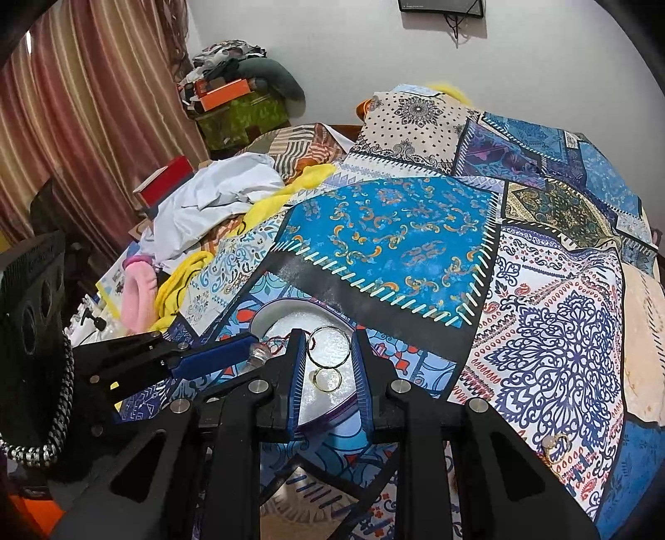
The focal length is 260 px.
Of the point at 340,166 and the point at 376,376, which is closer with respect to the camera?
the point at 376,376

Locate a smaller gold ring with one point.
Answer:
(326, 379)

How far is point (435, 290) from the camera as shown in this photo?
211mm

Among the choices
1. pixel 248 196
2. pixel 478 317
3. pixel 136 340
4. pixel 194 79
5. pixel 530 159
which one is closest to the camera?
pixel 136 340

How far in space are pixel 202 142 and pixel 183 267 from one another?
136.6 centimetres

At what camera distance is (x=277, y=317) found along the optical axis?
0.196 m

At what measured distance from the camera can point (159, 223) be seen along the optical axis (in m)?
0.658

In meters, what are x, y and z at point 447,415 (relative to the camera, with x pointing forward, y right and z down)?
(0.065, 0.038, 0.044)

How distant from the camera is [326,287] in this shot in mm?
230

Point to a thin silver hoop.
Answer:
[328,347]

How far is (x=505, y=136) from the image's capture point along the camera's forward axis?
425mm

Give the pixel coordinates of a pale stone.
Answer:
(549, 442)

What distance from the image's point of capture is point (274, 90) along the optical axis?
4.199 feet

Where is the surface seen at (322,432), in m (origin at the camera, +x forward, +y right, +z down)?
(0.153, -0.001, 0.108)

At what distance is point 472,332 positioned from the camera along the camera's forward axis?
179 millimetres

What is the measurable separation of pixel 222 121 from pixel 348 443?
1628mm

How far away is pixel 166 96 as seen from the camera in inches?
44.63

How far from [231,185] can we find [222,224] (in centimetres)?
18.6

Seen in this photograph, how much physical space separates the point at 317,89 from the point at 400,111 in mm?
1172

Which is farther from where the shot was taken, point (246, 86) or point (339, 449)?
point (246, 86)
